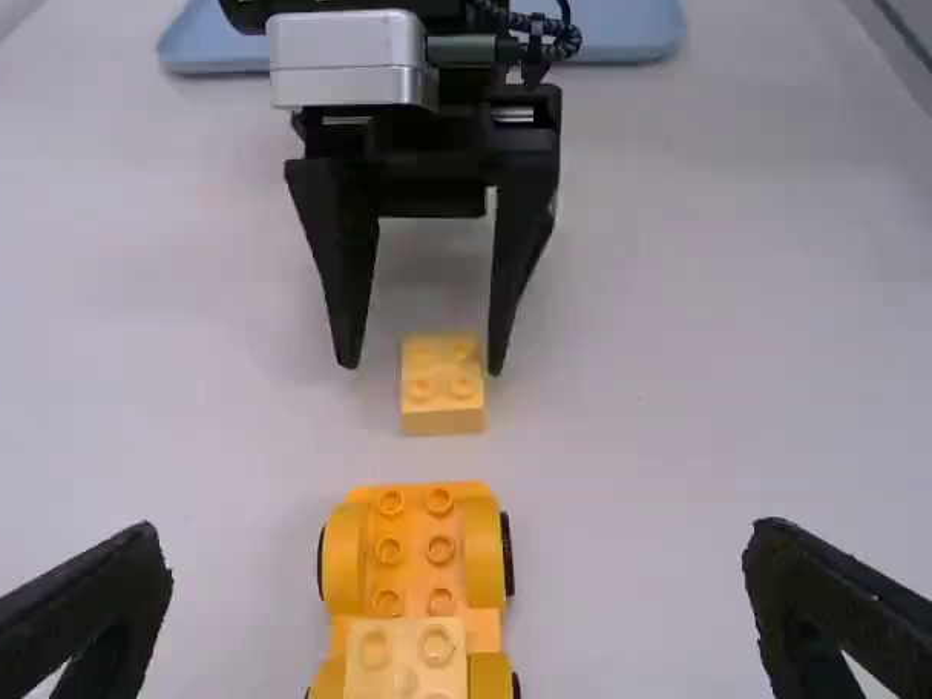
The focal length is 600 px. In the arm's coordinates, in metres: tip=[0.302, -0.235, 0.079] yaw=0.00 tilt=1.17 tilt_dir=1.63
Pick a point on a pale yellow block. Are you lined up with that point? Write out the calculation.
Pale yellow block: pixel (405, 661)
Going straight down, the gripper lands at: (497, 668)
Offset right in the image ≈ -0.024 m
Offset up in the image ≈ 0.001 m
Image right, in the arm's axes = (cos(yaw), sin(yaw)) = (cos(0.00), sin(0.00)) = (1.000, 0.000)
Image up, in the arm's axes = (-sin(yaw), cos(yaw)) = (0.000, 1.000)
Move = offset right × image right + offset up × image up = -0.024 × (1.000, 0.000) + 0.001 × (0.000, 1.000) = (-0.024, 0.001) m
Goal = tip + move = (0.302, -0.235) + (-0.024, 0.001) = (0.278, -0.234) m
Distance to move = √((-0.024)² + 0.001²) = 0.024 m
Lined up (within 0.02 m)? 0.024 ≥ 0.02, so no
